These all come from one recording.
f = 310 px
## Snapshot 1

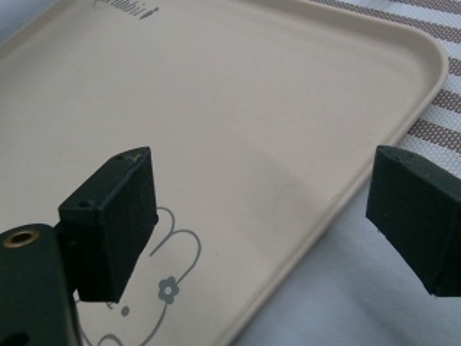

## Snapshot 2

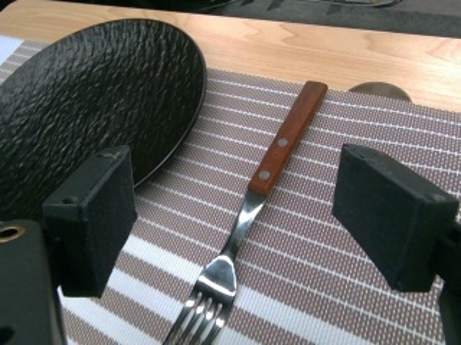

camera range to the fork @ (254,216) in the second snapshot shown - 0.181 m
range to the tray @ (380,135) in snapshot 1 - 0.152 m
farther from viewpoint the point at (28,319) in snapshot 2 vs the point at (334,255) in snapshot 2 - the point at (334,255) in snapshot 2
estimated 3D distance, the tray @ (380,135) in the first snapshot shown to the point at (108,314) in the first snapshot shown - 0.159 m
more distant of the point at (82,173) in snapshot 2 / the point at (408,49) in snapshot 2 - the point at (408,49) in snapshot 2
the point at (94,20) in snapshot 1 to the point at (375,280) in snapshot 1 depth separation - 0.194 m
